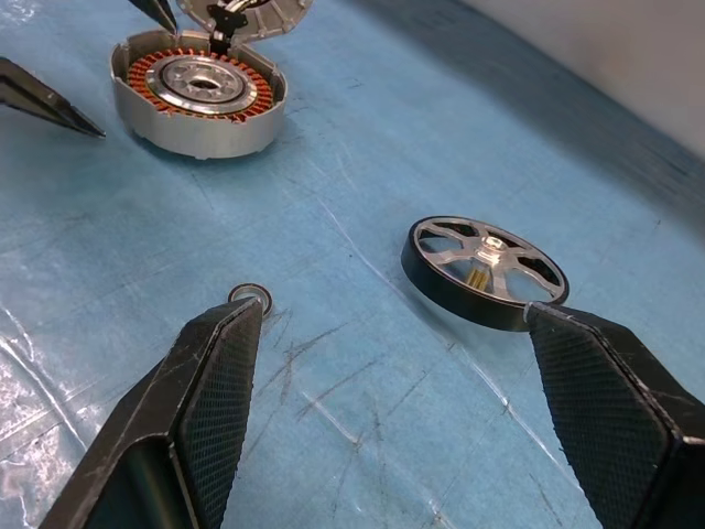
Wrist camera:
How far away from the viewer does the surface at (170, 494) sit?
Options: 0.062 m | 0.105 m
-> 0.062 m
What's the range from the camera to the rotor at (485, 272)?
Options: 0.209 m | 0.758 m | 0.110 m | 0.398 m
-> 0.209 m
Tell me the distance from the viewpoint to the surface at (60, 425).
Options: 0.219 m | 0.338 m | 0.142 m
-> 0.142 m
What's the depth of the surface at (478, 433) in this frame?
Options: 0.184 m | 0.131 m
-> 0.184 m
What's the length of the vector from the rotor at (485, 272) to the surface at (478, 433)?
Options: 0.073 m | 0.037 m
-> 0.073 m
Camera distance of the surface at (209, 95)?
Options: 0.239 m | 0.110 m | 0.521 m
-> 0.239 m
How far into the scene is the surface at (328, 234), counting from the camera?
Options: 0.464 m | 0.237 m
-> 0.237 m
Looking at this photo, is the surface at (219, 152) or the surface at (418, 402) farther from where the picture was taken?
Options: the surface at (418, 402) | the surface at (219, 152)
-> the surface at (219, 152)
